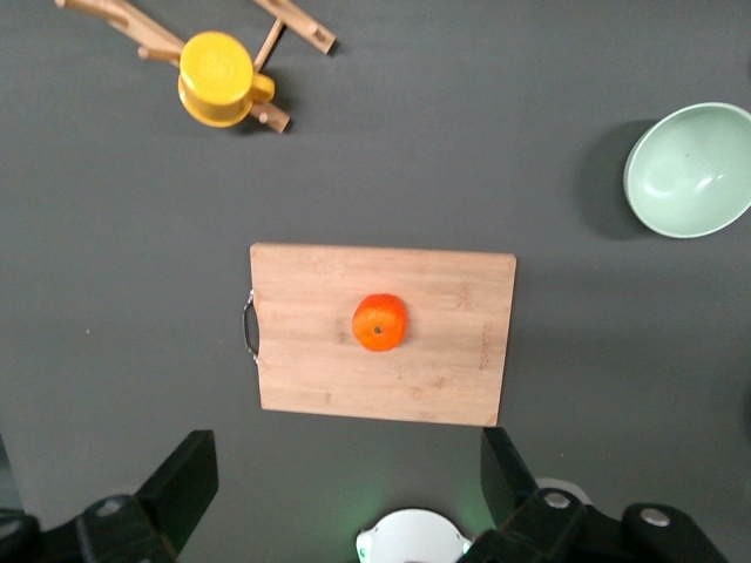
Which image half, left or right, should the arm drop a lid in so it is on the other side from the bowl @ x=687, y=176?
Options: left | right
left
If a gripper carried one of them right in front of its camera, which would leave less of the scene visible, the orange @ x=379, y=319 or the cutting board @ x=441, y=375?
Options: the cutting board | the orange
the cutting board
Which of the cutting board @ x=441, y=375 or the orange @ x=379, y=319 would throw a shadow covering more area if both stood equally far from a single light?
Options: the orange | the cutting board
the cutting board
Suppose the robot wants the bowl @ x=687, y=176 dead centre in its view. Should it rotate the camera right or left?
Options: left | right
right
